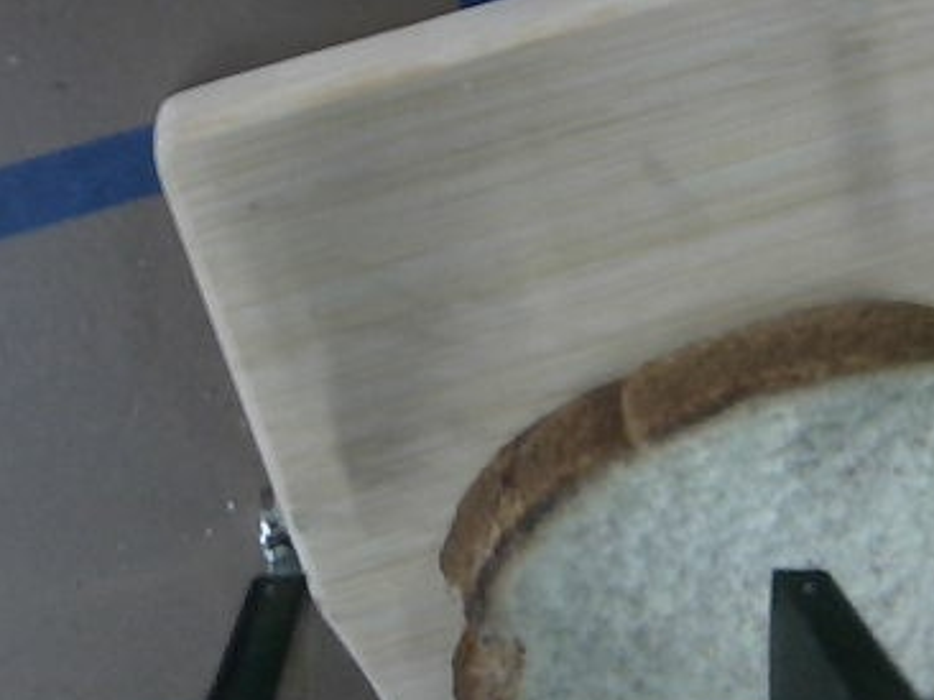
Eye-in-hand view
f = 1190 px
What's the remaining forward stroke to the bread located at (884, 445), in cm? 0.9 cm
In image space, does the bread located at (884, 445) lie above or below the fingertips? above
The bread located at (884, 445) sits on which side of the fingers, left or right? right
